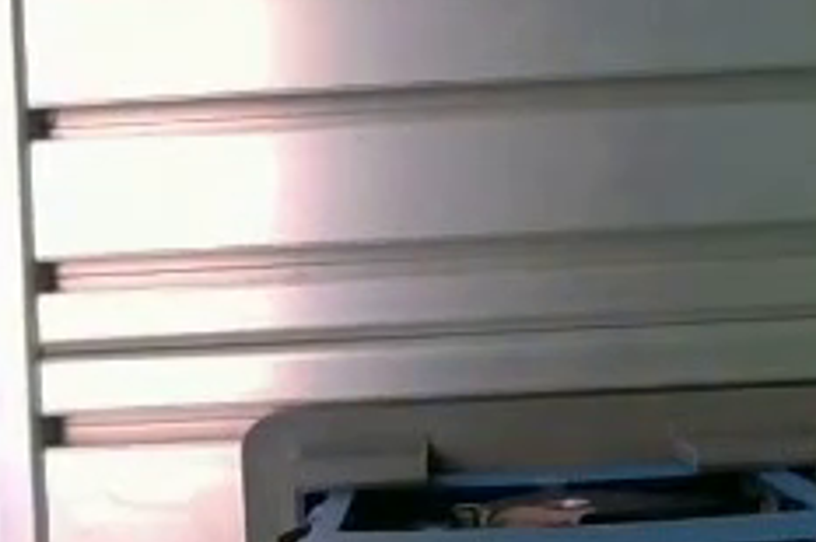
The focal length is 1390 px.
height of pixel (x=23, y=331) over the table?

Approximately 0.0 centimetres.

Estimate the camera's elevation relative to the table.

Approximately 35.7 centimetres.

